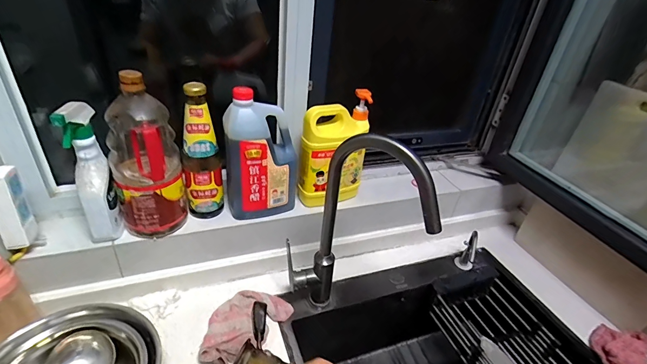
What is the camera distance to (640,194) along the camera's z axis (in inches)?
40.12

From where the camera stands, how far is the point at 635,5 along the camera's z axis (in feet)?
1.758

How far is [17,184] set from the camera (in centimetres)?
55.4

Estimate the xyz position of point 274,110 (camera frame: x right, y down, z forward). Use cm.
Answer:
(-9.4, -13.8, 67.0)

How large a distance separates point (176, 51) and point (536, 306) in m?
1.431

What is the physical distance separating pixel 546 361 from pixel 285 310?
22.29 inches

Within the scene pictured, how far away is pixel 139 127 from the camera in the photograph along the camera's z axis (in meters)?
0.549

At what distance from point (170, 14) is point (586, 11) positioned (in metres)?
1.290

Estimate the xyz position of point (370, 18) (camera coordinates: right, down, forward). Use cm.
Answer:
(12.5, -43.3, 92.2)

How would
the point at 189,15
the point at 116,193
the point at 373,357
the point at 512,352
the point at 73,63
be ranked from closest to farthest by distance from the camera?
the point at 116,193 → the point at 512,352 → the point at 373,357 → the point at 189,15 → the point at 73,63

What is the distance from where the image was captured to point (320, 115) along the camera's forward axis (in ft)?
2.232

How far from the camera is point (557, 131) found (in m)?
0.881

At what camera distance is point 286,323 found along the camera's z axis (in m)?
0.676

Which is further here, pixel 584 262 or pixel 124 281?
pixel 584 262

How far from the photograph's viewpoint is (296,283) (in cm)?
66.8

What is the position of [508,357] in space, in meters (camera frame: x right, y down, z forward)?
(0.396, 0.375, 0.747)

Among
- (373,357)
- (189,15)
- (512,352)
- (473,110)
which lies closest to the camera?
(512,352)

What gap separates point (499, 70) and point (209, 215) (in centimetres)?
78.5

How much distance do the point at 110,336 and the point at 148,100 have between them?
38.5 centimetres

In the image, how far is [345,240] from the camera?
2.770ft

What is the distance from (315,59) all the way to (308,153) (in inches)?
7.74

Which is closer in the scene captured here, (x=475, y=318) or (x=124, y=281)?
(x=124, y=281)
